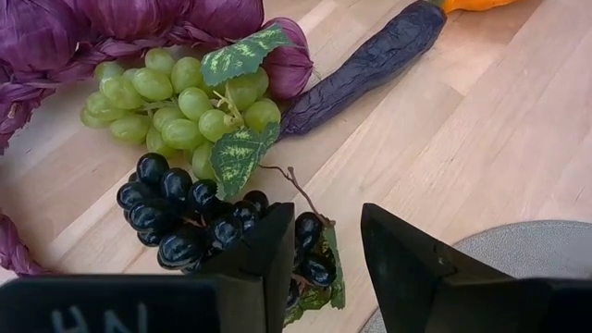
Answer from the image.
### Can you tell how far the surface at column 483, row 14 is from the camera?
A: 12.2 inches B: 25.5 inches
A

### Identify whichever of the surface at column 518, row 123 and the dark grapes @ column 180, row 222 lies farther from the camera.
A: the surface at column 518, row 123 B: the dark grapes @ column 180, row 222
A

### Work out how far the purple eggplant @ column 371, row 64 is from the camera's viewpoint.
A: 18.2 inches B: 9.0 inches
B

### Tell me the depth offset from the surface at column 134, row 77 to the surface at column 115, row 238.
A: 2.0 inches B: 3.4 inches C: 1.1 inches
C

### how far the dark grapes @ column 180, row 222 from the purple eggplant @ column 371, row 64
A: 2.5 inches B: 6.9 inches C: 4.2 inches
B

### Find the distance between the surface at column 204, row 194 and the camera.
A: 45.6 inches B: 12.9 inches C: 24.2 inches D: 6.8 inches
D

